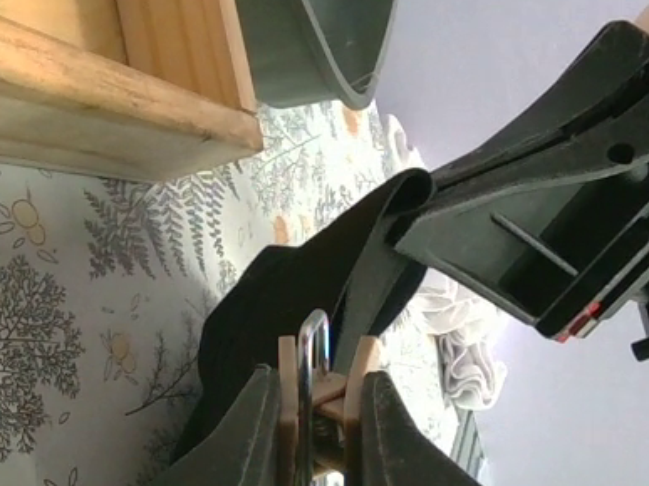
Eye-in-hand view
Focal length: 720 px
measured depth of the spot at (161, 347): 29.1 cm.
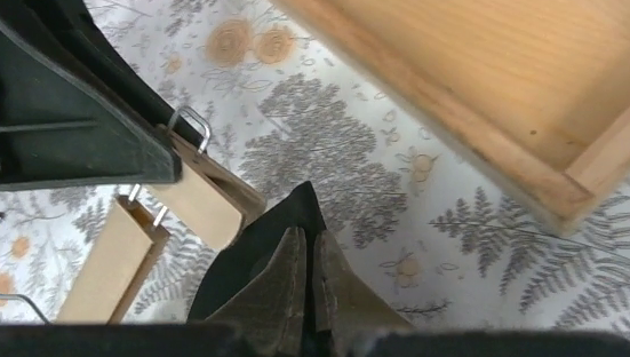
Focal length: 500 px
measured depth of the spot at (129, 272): 21.0 cm.
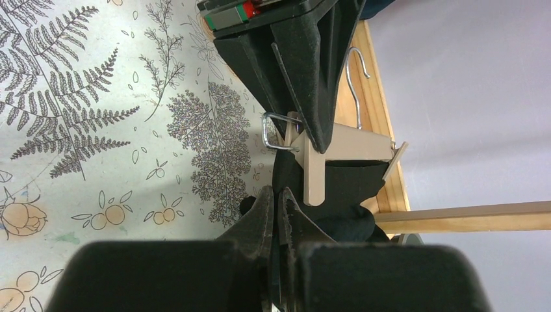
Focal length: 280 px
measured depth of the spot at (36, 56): 16.4 cm.
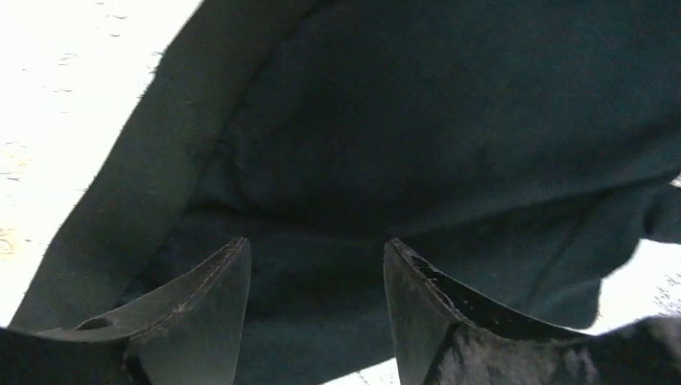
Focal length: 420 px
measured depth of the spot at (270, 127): 17.9 cm.
